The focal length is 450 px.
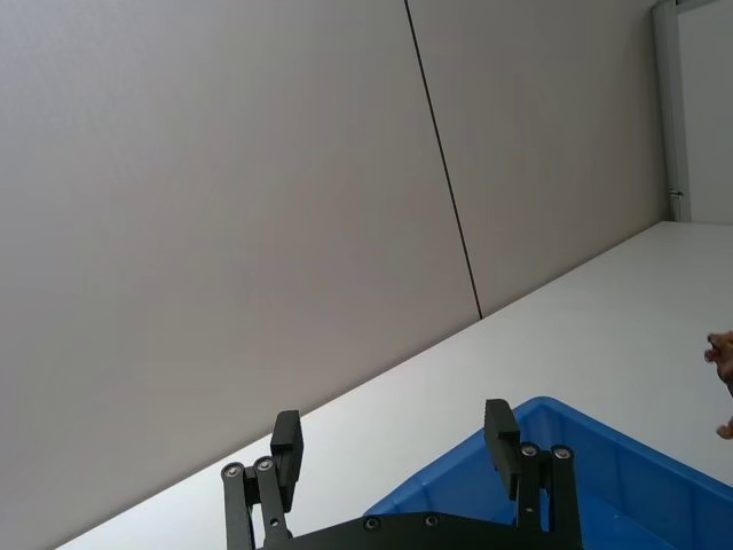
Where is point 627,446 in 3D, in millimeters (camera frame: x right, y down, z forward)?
(165, 114, 285)

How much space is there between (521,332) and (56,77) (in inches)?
22.25

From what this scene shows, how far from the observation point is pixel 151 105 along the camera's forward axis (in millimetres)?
424

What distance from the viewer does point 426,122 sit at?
557 mm

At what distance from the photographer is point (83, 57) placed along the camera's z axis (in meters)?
0.40

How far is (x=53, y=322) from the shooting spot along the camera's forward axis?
403 mm

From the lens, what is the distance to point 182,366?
46.1 cm

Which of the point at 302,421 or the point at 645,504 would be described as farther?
the point at 302,421

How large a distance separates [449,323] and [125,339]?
39.4 cm

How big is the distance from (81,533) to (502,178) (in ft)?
2.07

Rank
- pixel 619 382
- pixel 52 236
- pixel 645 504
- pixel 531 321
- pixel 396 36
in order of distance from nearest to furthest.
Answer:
pixel 645 504 < pixel 52 236 < pixel 619 382 < pixel 396 36 < pixel 531 321

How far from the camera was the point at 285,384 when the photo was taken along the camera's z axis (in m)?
0.52

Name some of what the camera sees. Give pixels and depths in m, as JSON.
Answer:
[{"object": "blue box", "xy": [641, 457], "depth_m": 0.276}]

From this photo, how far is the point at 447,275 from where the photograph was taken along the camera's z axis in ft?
1.99

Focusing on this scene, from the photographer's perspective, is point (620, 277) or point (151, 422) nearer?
point (151, 422)

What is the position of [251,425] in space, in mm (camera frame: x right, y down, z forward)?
(-132, 178, 507)

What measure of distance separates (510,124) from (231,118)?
0.37 m

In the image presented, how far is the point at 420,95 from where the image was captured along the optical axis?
21.59 inches
